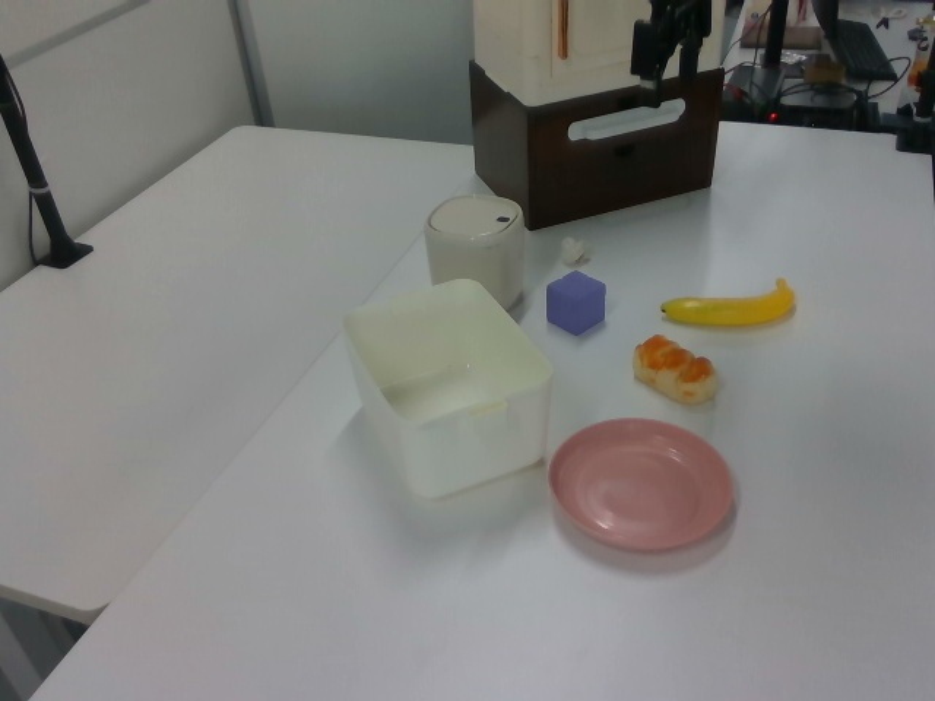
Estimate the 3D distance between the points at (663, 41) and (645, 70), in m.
0.045
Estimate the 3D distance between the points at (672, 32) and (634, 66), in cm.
5.8
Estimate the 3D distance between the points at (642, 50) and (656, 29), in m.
0.027
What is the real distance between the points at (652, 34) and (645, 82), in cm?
6.5
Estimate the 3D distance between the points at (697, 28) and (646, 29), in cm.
10.2
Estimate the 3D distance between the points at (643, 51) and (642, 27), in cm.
2.6
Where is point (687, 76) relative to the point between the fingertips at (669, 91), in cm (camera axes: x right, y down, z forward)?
2.7, -2.5, 2.3
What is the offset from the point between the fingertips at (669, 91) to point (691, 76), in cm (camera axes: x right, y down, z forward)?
3.1, -2.4, 1.9
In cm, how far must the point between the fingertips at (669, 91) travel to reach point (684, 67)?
4.5
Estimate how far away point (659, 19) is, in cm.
99.4
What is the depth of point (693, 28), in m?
1.033
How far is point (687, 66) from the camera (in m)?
1.092
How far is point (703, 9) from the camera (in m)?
1.055
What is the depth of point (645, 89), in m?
1.031
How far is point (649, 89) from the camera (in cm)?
102.8
